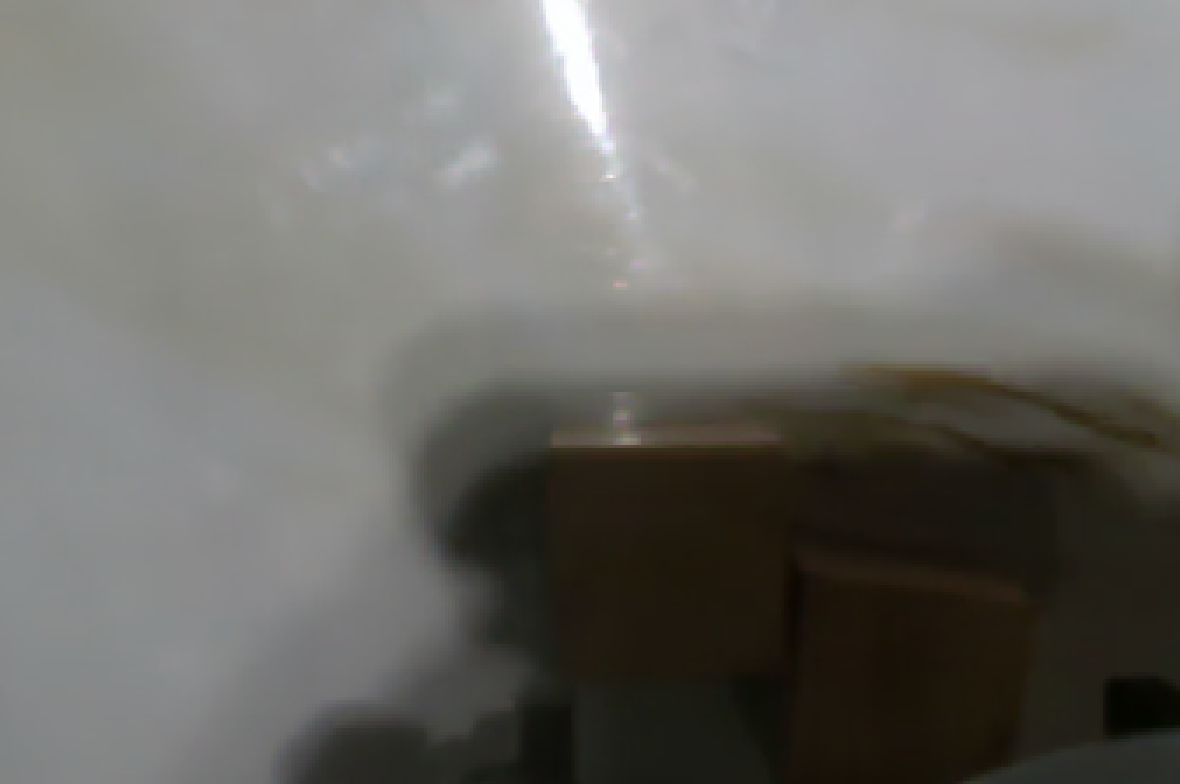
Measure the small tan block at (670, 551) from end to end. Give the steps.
Real span ≈ 3.1 cm
Edges: (670, 428), (670, 677)
Span in the image = 677 - 428 = 249 px
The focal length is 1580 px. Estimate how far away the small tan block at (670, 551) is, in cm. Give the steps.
Distance from the camera = focal length · real span / span in the image = 1580 · 3.1 / 249 = 19.7 cm
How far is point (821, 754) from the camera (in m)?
0.19
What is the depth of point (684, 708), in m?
0.23
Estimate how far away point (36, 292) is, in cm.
22.2
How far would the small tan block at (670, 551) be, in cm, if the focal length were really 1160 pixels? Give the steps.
Distance from the camera = focal length · real span / span in the image = 1160 · 3.1 / 249 = 14.4 cm
